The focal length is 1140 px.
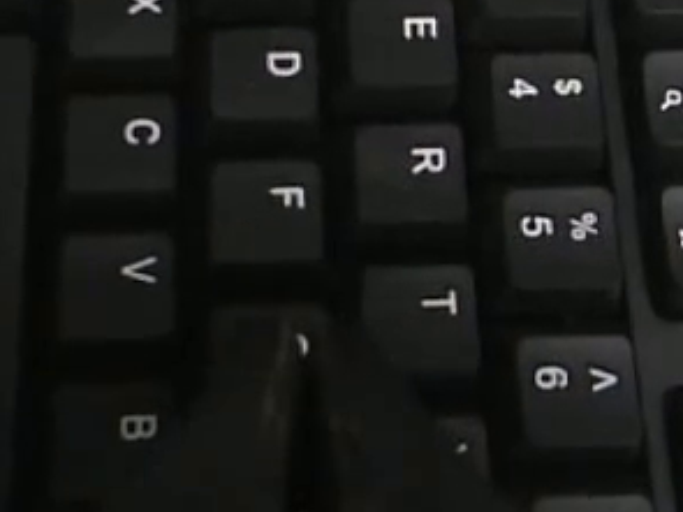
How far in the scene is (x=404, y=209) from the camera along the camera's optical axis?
148 mm

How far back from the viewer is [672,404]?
0.147 metres

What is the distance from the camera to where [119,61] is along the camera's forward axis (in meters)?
0.151

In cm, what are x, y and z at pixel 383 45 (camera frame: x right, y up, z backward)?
(0.6, 2.9, -15.3)

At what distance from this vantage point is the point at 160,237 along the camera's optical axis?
0.478 ft

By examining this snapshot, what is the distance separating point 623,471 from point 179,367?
0.056 metres

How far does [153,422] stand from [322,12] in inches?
2.35

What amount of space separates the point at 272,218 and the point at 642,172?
49mm

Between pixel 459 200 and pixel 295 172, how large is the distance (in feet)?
0.071

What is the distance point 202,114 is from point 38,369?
3.9cm

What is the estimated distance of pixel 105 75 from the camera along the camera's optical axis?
0.499ft

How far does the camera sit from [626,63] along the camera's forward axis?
15.6 centimetres

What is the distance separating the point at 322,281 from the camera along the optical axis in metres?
0.147

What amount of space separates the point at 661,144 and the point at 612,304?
0.022 metres

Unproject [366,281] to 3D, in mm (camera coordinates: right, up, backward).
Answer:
(3, -3, -145)

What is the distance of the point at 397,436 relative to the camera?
92mm

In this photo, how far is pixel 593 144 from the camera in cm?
15.2

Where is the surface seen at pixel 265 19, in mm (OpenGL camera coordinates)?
(-11, 33, -155)
